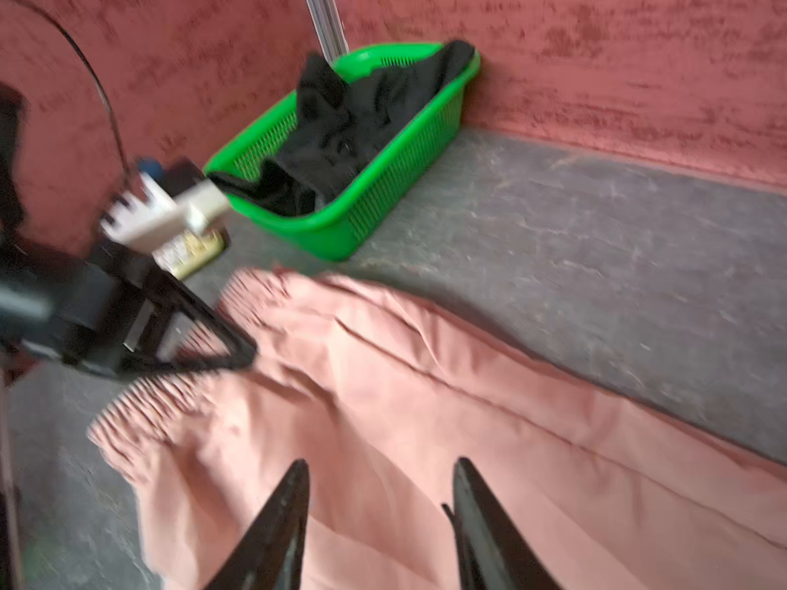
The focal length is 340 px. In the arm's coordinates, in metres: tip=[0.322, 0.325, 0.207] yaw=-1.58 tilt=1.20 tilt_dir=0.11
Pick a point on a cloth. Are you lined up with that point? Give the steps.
Cloth: at (379, 389)
Where the gripper would land if lowered straight down: (455, 553)
Gap right in the image ~ -0.034 m
Gap up in the image ~ 0.088 m
Image right, in the arm's axes = (cos(yaw), sin(yaw)) = (cos(-1.58), sin(-1.58)) = (-0.009, -1.000)
Image up, in the arm's axes = (-sin(yaw), cos(yaw)) = (1.000, -0.009)
Move = gap right * image right + gap up * image up = -0.034 * (-0.009, -1.000) + 0.088 * (1.000, -0.009) = (0.088, 0.033) m
Target = tip + move = (0.322, 0.325) + (0.088, 0.033) = (0.410, 0.358) m
Distance to move = sqrt(0.088**2 + 0.033**2) = 0.094 m
Lined up (within 0.02 m)? 0.094 >= 0.02, so no
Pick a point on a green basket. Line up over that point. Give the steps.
Green basket: at (331, 230)
Where the gripper would land if lowered straight down: (455, 553)
Gap right in the image ~ -0.084 m
Gap up in the image ~ 0.268 m
Image right, in the arm's axes = (cos(yaw), sin(yaw)) = (cos(-1.58), sin(-1.58)) = (-0.009, -1.000)
Image up, in the arm's axes = (-sin(yaw), cos(yaw)) = (1.000, -0.009)
Move = gap right * image right + gap up * image up = -0.084 * (-0.009, -1.000) + 0.268 * (1.000, -0.009) = (0.269, 0.082) m
Target = tip + move = (0.322, 0.325) + (0.269, 0.082) = (0.591, 0.407) m
Distance to move = sqrt(0.269**2 + 0.082**2) = 0.281 m
Lined up before moving (within 0.02 m)? 0.281 >= 0.02, so no
